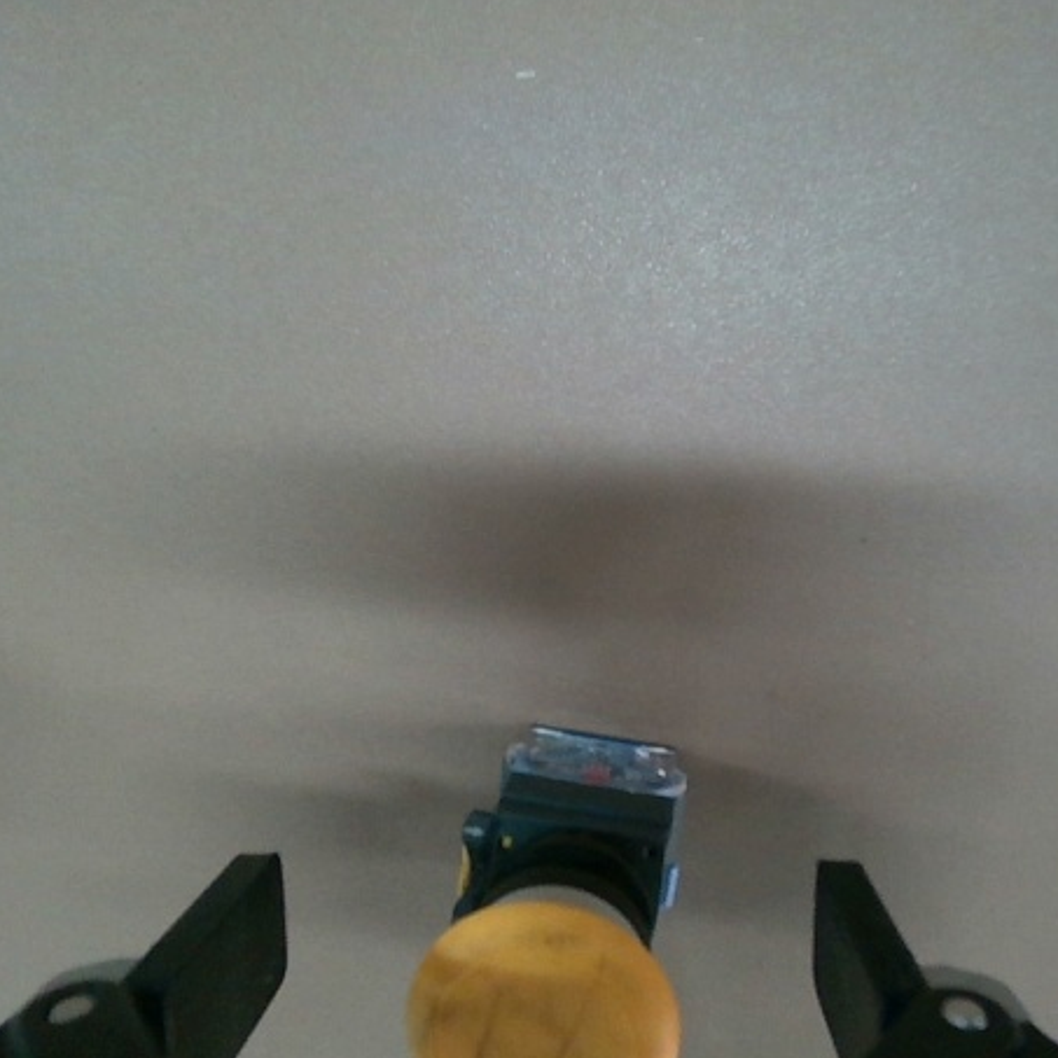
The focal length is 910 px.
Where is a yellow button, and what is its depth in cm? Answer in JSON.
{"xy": [543, 1007], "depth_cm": 12.1}
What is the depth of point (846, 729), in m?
0.19
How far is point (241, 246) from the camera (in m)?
0.18
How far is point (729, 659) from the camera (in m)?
0.19
